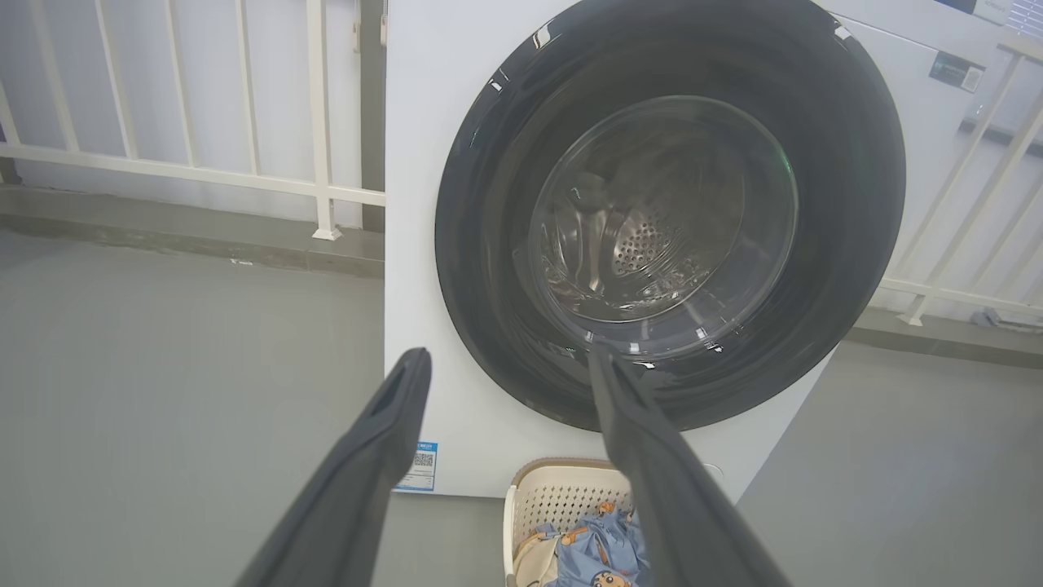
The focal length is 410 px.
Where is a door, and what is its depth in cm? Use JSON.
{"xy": [847, 204], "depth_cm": 39.2}
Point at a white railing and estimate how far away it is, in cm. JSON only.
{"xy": [251, 179], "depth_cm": 108.1}
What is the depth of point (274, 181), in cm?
108.8
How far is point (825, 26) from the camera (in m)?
0.320
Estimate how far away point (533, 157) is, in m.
0.384
